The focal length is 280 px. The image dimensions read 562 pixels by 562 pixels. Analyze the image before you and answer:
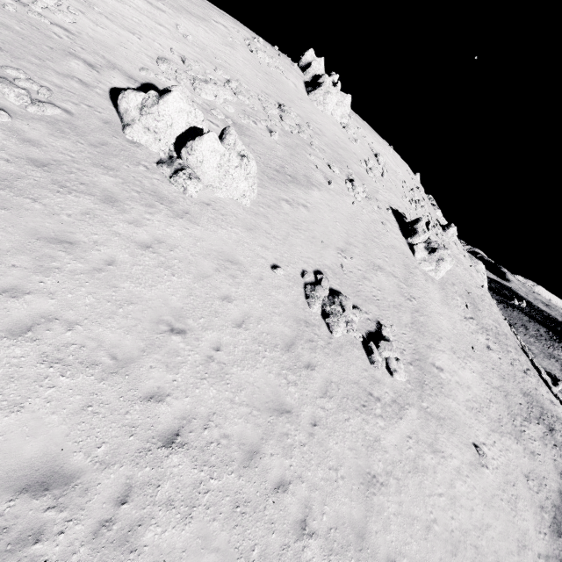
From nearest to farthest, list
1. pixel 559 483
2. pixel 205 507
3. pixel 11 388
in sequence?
1. pixel 11 388
2. pixel 205 507
3. pixel 559 483

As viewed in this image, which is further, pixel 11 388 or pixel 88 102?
pixel 88 102

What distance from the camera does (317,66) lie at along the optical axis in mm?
36250

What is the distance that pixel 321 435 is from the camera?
9422 mm

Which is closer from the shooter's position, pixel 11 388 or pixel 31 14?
pixel 11 388

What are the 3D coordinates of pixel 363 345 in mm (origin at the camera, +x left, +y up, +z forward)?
(-4116, -3235, 14086)

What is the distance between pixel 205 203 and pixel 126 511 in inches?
432

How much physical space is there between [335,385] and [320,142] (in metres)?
24.5

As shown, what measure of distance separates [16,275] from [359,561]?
1167cm

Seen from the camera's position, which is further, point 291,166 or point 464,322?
point 464,322

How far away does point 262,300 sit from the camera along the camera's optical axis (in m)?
11.6

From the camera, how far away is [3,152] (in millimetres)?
8664

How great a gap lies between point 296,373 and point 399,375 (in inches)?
267

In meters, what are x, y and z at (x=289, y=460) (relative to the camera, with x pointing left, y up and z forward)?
(-0.24, -5.24, 8.20)

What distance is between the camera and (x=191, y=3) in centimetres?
2700

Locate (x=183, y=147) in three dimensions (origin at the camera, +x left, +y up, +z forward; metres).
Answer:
(4.36, 6.02, 12.62)

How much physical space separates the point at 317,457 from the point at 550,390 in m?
35.8

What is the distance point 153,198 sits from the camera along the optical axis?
36.7ft

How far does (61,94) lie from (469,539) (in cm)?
2398

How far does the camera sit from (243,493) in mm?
6957

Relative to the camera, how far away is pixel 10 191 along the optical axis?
8031 millimetres

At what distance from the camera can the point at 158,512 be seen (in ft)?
19.0

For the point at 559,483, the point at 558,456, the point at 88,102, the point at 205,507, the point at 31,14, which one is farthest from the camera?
the point at 558,456
